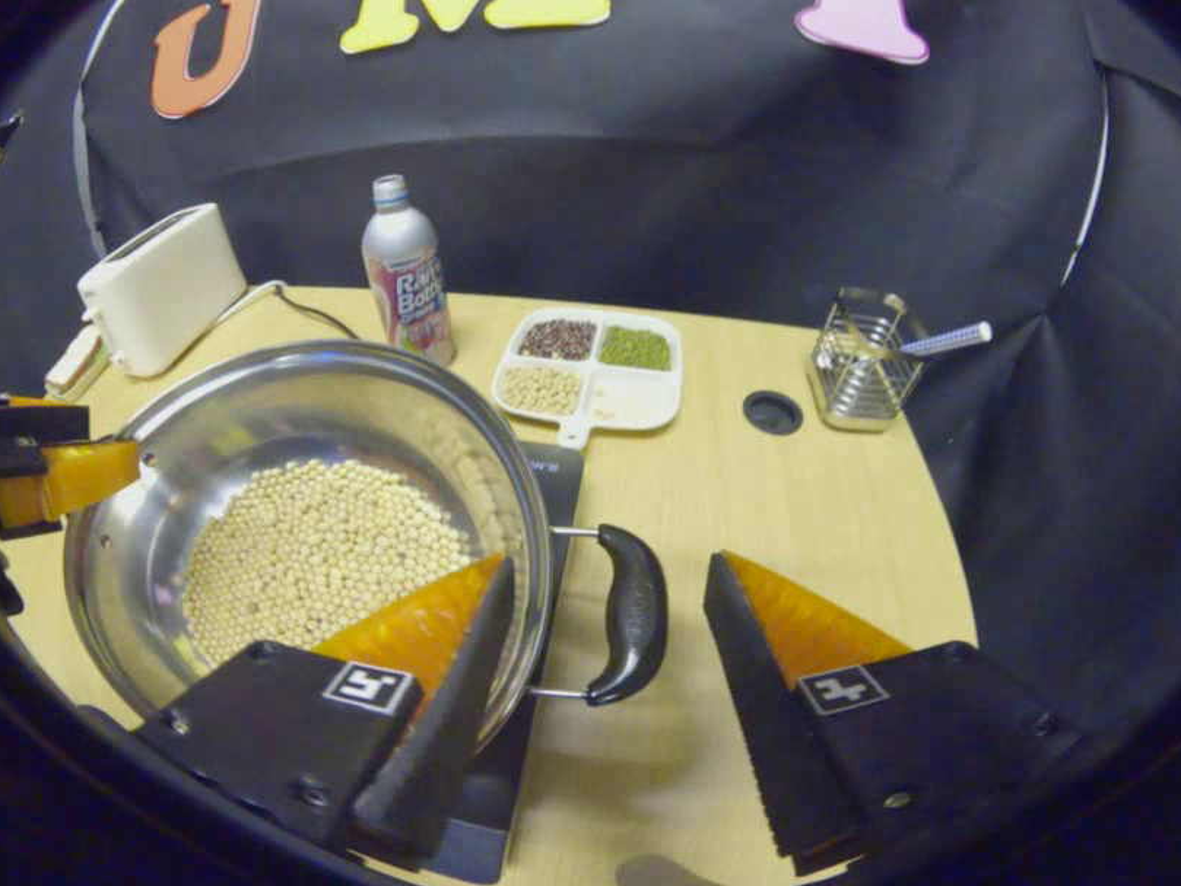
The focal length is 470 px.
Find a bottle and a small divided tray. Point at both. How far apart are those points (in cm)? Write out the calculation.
Bottle: at (399, 237), depth ≈ 32.5 cm
Small divided tray: at (625, 393), depth ≈ 38.8 cm
Gap across the image ≈ 22.4 cm
Depth gap = 38.8 − 32.5 = 6.3 cm
Straight-line distance = √(gap across the image² + depth gap²) = √(22.4² + 6.3²) = 23.3 cm
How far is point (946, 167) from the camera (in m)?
0.414
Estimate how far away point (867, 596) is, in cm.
24.6
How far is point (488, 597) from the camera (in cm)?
11.4
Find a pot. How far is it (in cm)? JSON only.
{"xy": [333, 400], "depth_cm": 23.7}
